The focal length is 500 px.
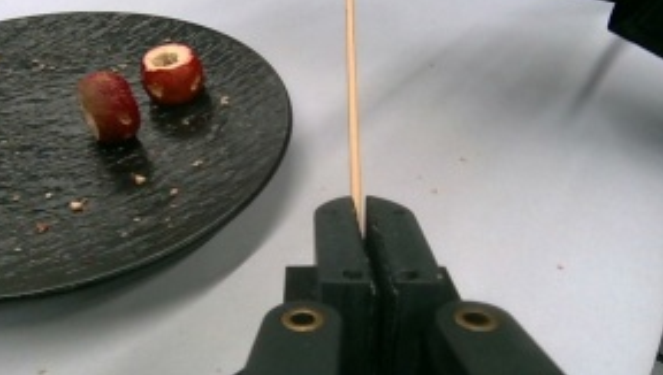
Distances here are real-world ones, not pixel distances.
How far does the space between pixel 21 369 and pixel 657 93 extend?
372 mm

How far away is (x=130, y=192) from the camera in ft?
0.66

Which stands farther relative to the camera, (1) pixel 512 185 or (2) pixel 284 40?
(2) pixel 284 40

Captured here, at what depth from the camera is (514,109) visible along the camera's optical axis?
0.30m

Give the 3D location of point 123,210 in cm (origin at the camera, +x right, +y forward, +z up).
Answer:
(-8.2, 19.1, -0.9)

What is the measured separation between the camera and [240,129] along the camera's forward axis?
23.0 cm

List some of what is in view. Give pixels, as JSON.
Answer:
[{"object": "skewer", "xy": [351, 63]}]

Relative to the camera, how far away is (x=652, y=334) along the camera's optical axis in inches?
7.30

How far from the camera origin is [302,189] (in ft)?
0.75

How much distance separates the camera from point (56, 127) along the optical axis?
0.23 meters

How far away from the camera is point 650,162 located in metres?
0.27

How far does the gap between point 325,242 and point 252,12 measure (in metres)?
0.32

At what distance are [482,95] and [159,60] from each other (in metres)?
0.18

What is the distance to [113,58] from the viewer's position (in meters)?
0.27

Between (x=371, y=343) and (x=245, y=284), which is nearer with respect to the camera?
(x=371, y=343)

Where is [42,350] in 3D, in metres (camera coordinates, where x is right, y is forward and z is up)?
(-0.095, 0.157, -0.054)

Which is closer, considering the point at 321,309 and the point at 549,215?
the point at 321,309

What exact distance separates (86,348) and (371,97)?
200mm
